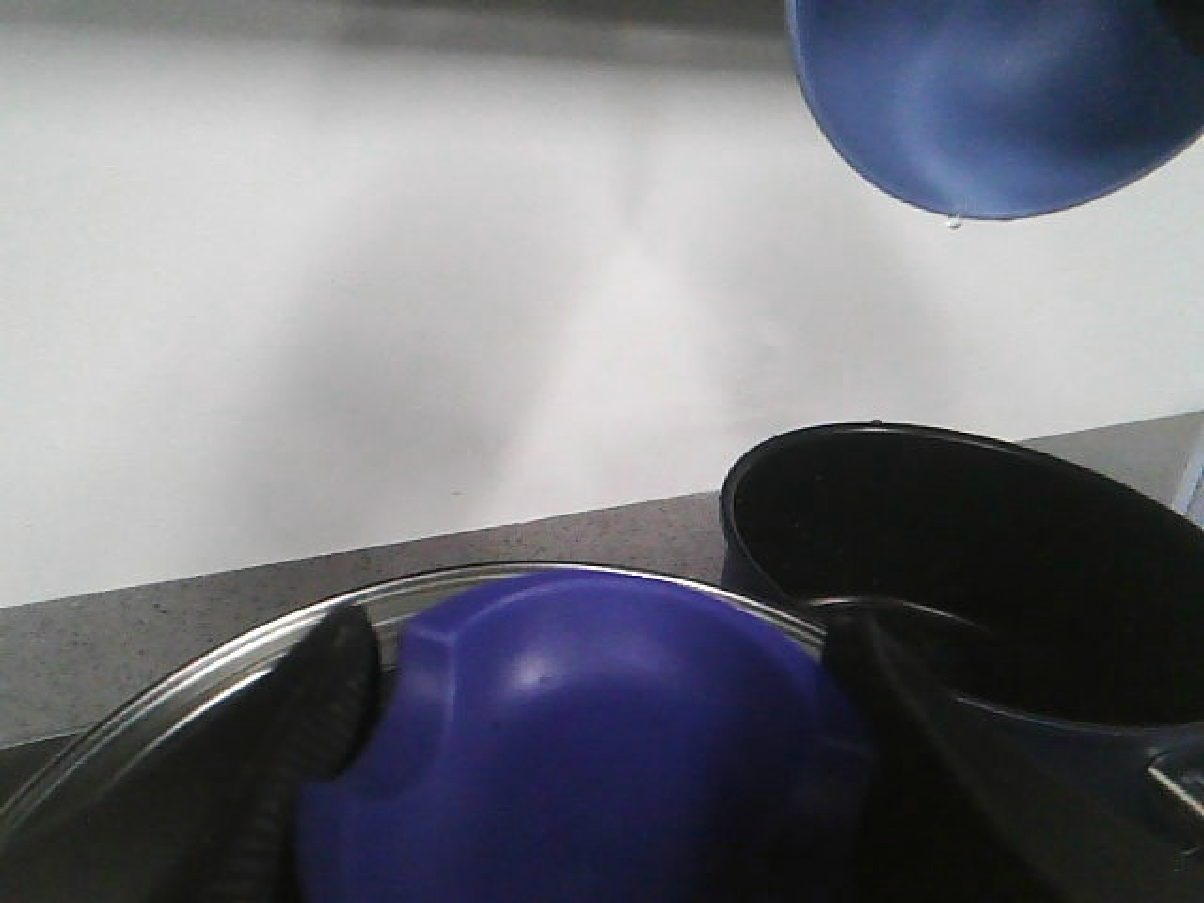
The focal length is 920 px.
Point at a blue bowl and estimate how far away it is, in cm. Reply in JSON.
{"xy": [599, 738], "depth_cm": 9.6}
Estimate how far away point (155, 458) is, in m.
0.44
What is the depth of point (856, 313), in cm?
59.4
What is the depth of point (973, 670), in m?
0.38
